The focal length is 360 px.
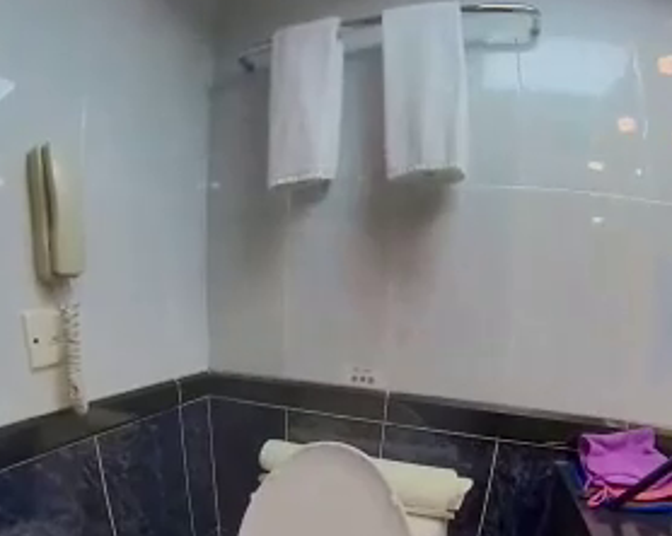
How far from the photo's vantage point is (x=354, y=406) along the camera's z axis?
719mm

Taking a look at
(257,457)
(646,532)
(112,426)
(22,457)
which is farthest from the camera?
(257,457)

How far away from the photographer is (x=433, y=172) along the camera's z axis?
0.616 meters

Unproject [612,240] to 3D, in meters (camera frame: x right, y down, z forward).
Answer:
(0.483, -0.079, 0.589)

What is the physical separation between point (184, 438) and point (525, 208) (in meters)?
0.873

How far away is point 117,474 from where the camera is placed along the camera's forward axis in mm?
564

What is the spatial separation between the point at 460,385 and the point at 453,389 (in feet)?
0.055

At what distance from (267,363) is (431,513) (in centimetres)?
48.0

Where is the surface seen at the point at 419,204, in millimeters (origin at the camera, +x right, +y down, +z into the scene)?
(156, -124, 717)

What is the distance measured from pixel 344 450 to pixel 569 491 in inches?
15.17

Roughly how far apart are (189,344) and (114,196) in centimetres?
36.5

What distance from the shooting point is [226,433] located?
83.3cm

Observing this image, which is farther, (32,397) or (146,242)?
(146,242)

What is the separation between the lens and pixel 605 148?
24.01 inches

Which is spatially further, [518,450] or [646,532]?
[518,450]

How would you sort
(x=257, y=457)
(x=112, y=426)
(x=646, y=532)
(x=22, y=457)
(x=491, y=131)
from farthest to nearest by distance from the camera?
(x=257, y=457)
(x=491, y=131)
(x=112, y=426)
(x=22, y=457)
(x=646, y=532)

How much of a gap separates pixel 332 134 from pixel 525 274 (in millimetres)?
434

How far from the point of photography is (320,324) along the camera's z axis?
76.4cm

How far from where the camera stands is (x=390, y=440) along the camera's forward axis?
2.245 feet

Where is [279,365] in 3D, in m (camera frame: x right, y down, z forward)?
(-0.128, 0.215, 0.792)

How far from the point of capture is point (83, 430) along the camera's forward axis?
0.518 meters

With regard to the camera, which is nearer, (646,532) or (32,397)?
(646,532)

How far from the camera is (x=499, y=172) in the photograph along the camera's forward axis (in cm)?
67.2
